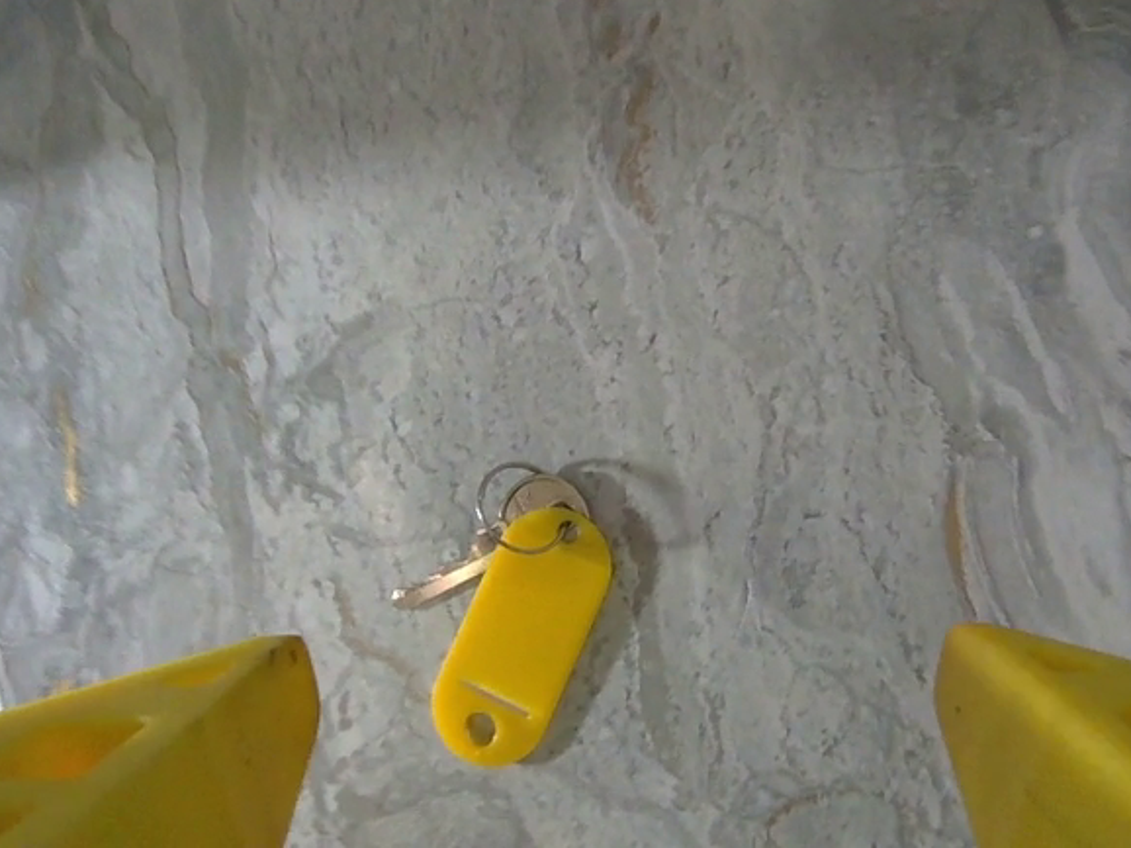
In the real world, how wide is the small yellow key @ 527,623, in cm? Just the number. 2.2
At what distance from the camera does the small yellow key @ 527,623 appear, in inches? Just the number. 5.5
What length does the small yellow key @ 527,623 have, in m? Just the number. 0.049
